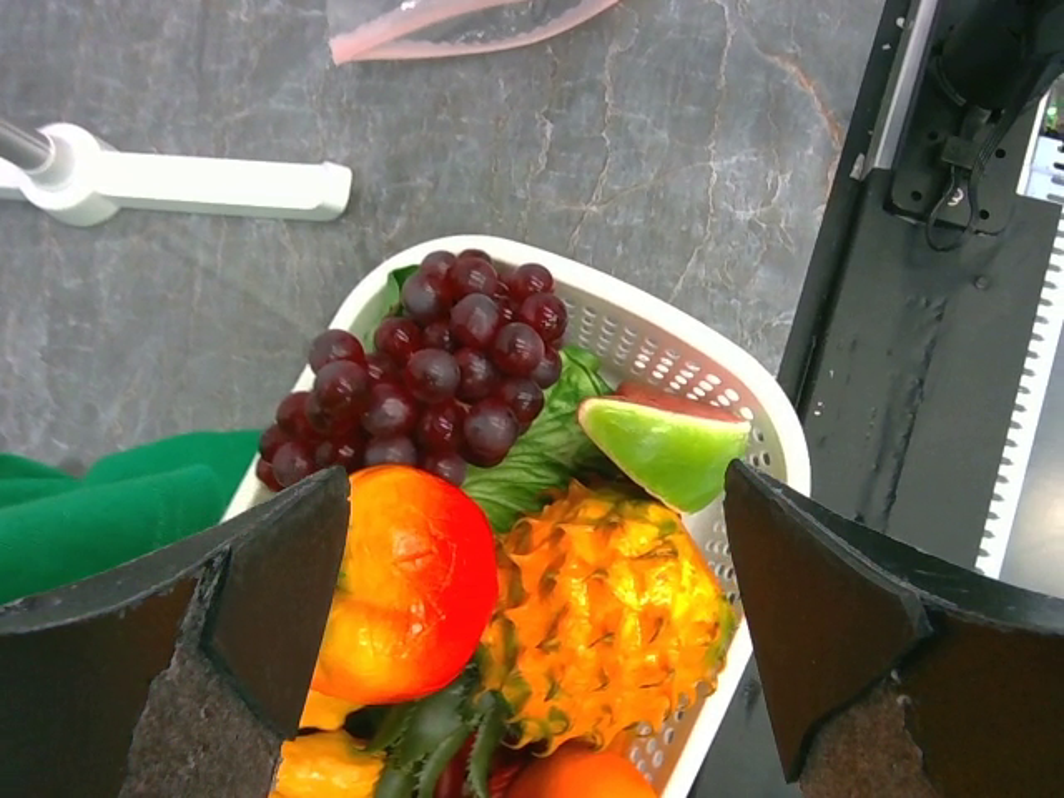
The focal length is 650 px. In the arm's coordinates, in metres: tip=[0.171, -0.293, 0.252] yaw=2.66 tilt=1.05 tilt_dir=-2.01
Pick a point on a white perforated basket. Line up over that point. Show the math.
White perforated basket: pixel (649, 341)
Going straight down, the gripper lands at: (562, 495)
Error right in the image ≈ 0.042 m
Error up in the image ≈ 0.076 m
Image right, in the arm's axes = (cos(yaw), sin(yaw)) = (cos(2.66), sin(2.66)) = (-0.886, 0.463)
Image up, in the arm's axes = (-sin(yaw), cos(yaw)) = (-0.463, -0.886)
Move = error right · image right + error up · image up = 0.042 · (-0.886, 0.463) + 0.076 · (-0.463, -0.886) = (-0.072, -0.048) m
Goal = tip + move = (0.171, -0.293) + (-0.072, -0.048) = (0.099, -0.341) m
Distance to move = √((-0.072)² + (-0.048)²) = 0.087 m
Lined up to begin with (within 0.02 m)? 0.087 ≥ 0.02, so no
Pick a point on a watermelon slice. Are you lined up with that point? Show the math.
Watermelon slice: pixel (674, 444)
Going straight down, the gripper lands at: (562, 495)
Error right in the image ≈ 0.043 m
Error up in the image ≈ 0.018 m
Image right, in the arm's axes = (cos(yaw), sin(yaw)) = (cos(2.66), sin(2.66)) = (-0.886, 0.463)
Image up, in the arm's axes = (-sin(yaw), cos(yaw)) = (-0.463, -0.886)
Move = error right · image right + error up · image up = 0.043 · (-0.886, 0.463) + 0.018 · (-0.463, -0.886) = (-0.046, 0.004) m
Goal = tip + move = (0.171, -0.293) + (-0.046, 0.004) = (0.125, -0.289) m
Distance to move = √((-0.046)² + 0.004²) = 0.046 m
Lined up (within 0.02 m)? 0.046 ≥ 0.02, so no
